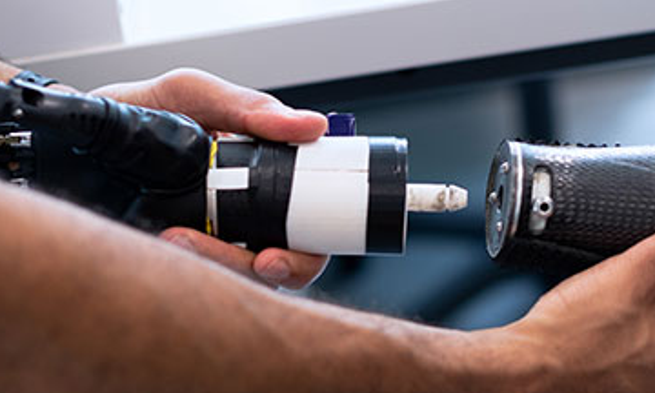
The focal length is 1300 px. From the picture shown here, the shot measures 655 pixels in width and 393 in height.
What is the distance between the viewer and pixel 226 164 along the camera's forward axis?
27.5 inches

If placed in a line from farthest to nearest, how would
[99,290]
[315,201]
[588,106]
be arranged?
[588,106] → [315,201] → [99,290]

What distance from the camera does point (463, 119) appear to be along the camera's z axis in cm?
110

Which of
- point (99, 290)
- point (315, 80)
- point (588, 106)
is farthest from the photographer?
point (588, 106)

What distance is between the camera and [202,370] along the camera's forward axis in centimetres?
56

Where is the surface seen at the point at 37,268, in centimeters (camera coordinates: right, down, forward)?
(-11, 3, 52)

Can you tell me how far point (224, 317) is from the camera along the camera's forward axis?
0.56 m

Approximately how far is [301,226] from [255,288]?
103 mm

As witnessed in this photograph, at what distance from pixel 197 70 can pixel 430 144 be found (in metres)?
0.33

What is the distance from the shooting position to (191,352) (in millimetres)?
554

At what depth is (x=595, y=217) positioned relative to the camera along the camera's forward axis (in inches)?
27.4

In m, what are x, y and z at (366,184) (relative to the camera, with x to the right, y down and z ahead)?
(0.02, -0.01, 0.67)

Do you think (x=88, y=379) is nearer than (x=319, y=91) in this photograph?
Yes

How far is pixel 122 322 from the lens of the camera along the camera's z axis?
538 millimetres

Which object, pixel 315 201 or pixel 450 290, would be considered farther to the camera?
pixel 450 290

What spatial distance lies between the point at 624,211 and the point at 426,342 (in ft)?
0.47

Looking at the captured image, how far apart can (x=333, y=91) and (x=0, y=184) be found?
40 cm

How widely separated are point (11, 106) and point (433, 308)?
2.94ft

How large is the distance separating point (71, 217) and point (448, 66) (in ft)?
1.35

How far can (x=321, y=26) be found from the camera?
34.3 inches

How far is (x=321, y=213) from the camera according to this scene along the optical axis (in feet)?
2.23

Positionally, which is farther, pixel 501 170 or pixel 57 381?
pixel 501 170

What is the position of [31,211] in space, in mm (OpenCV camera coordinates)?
(-116, 6, 525)
